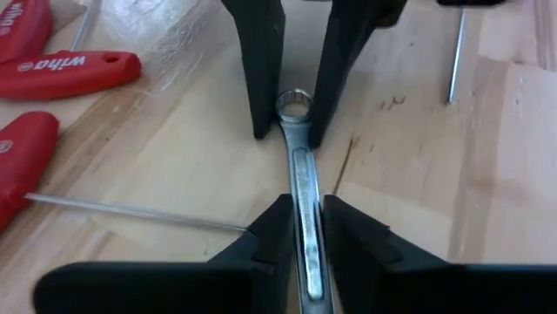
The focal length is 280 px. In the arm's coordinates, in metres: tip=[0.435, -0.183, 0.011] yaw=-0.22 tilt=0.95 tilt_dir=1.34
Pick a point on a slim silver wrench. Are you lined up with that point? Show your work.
Slim silver wrench: at (301, 188)
Where the gripper would land if lowered straight down: (307, 210)
Offset right in the image ≈ -0.001 m
Offset up in the image ≈ 0.010 m
Image right, in the arm's axes = (cos(yaw), sin(yaw)) = (cos(-0.22), sin(-0.22)) = (0.976, -0.218)
Image up, in the arm's axes = (-sin(yaw), cos(yaw)) = (0.218, 0.976)
Move = offset right * image right + offset up * image up = -0.001 * (0.976, -0.218) + 0.010 * (0.218, 0.976) = (0.001, 0.010) m
Target = tip + move = (0.435, -0.183) + (0.001, 0.010) = (0.436, -0.173) m
Length of the move = sqrt(0.001^2 + 0.010^2) = 0.010 m
Lined up (within 0.02 m)? 0.010 < 0.02, so yes
